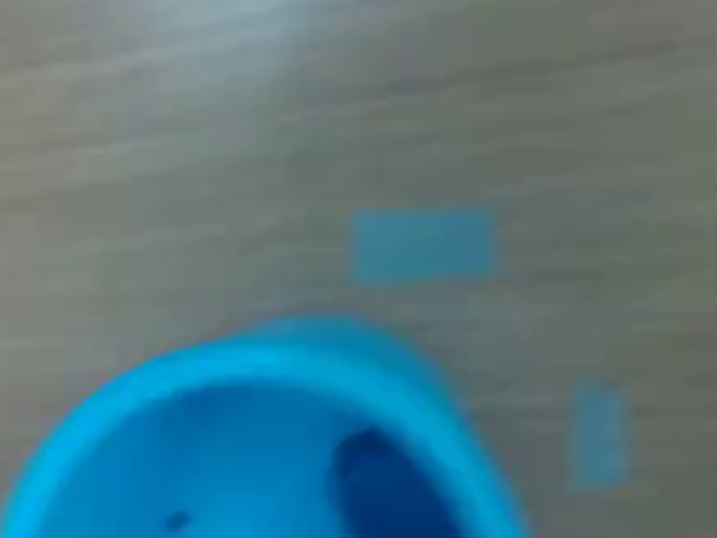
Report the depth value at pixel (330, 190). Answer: 0.250 m
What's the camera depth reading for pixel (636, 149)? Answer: 0.242 m
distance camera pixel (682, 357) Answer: 0.248 m
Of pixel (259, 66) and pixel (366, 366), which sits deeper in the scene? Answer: pixel (259, 66)
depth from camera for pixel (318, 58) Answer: 0.245 m
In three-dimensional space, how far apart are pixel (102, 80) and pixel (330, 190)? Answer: 0.062 m
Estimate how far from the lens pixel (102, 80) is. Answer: 0.250 m
